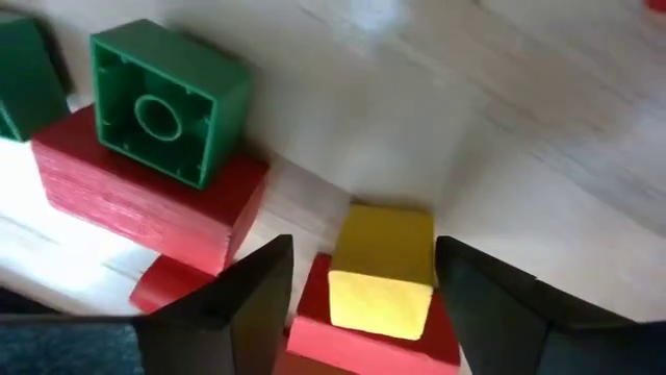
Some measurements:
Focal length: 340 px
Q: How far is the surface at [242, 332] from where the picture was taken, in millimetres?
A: 62
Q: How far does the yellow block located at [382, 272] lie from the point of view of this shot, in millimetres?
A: 93
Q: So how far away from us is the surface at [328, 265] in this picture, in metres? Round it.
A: 0.14
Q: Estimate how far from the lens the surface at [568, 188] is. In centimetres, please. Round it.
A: 10
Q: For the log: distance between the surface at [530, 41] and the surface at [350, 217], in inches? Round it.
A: 3
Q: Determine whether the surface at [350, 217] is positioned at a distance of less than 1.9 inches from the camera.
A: Nope
